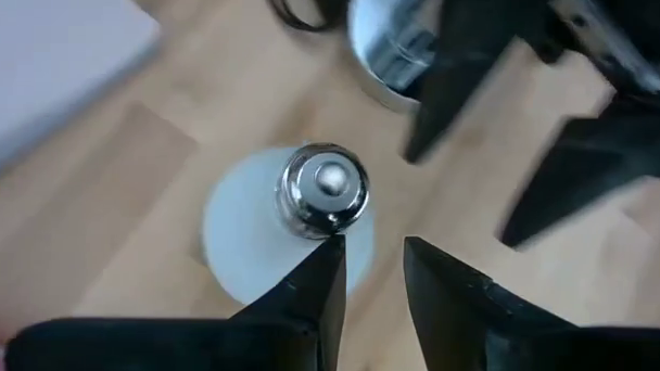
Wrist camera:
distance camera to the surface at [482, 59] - 0.115 metres
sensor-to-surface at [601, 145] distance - 0.138 metres
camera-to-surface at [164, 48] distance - 0.207 metres
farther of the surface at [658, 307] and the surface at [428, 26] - The surface at [658, 307]
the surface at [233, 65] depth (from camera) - 0.219 metres
